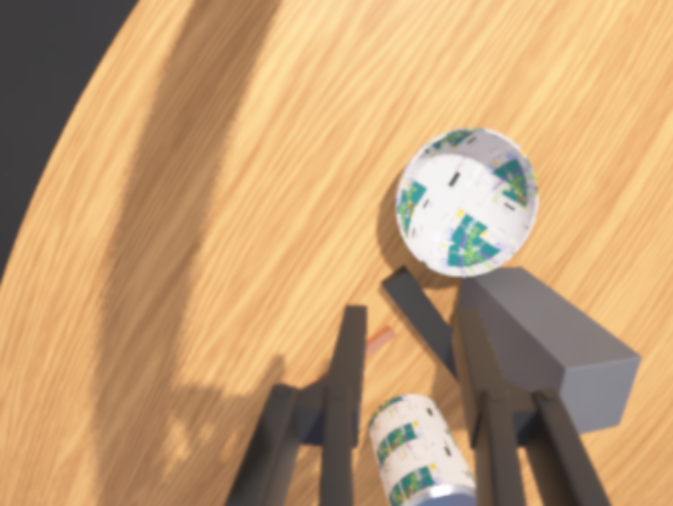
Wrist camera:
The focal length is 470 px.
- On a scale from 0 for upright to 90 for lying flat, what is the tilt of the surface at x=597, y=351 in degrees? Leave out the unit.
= 0
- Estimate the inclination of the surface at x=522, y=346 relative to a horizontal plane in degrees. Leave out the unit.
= 90
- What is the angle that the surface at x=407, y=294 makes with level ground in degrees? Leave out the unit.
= 0
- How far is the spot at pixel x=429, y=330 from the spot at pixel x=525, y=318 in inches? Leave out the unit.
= 4
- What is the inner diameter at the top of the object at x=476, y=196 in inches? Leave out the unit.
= 4
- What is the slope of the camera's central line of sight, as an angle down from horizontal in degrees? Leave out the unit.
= 72
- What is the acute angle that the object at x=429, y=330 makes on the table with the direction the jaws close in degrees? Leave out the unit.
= 53
